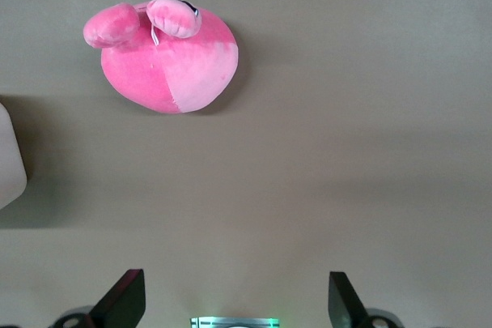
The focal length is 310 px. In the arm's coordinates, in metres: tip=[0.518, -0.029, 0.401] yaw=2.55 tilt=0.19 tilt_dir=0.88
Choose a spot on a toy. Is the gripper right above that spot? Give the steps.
Toy: pixel (170, 51)
Where the gripper would land: (256, 129)
Error right in the picture: about -0.097 m
Error up in the picture: about 0.123 m
Picture right, in the arm's axes = (cos(yaw), sin(yaw)) = (cos(2.55), sin(2.55)) = (-0.830, 0.558)
Picture up, in the arm's axes = (-sin(yaw), cos(yaw)) = (-0.558, -0.830)
Move = error right * picture right + error up * picture up = -0.097 * (-0.830, 0.558) + 0.123 * (-0.558, -0.830) = (0.012, -0.156) m
Target = tip + move = (0.518, -0.029) + (0.012, -0.156) = (0.530, -0.185) m
Distance to move = sqrt(0.012^2 + (-0.156)^2) = 0.156 m
Lined up (within 0.02 m)? 0.156 >= 0.02, so no
